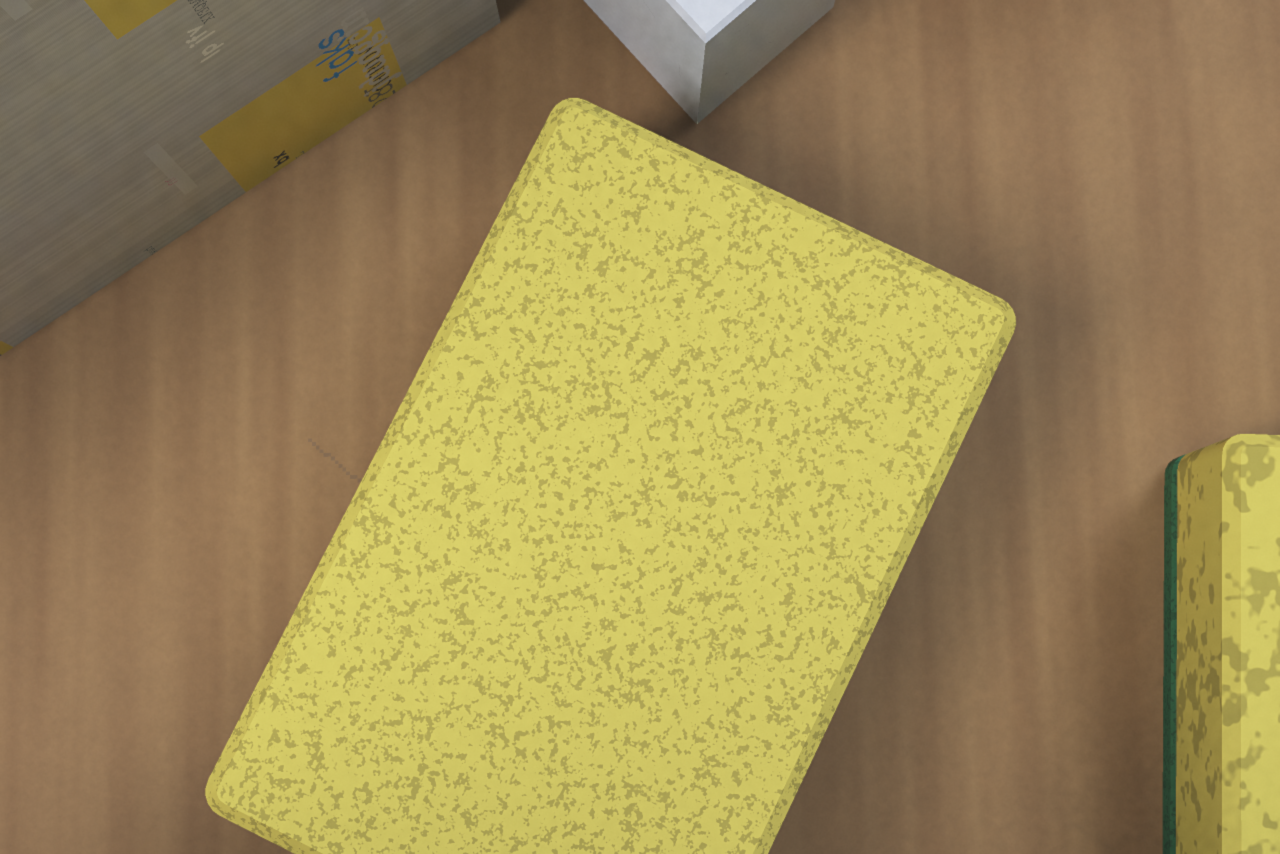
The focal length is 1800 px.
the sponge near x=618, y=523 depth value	10 inches.
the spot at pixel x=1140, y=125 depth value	11 inches.
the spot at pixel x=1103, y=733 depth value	11 inches.
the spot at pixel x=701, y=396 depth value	10 inches.
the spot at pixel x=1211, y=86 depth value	11 inches.
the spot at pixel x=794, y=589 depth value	9 inches.
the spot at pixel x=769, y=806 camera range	9 inches.
